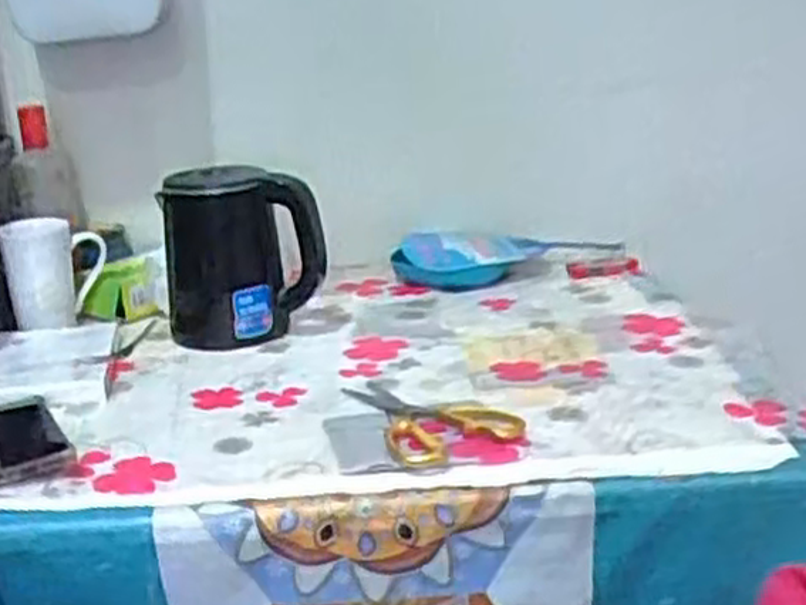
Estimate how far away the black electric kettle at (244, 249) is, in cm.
111.7
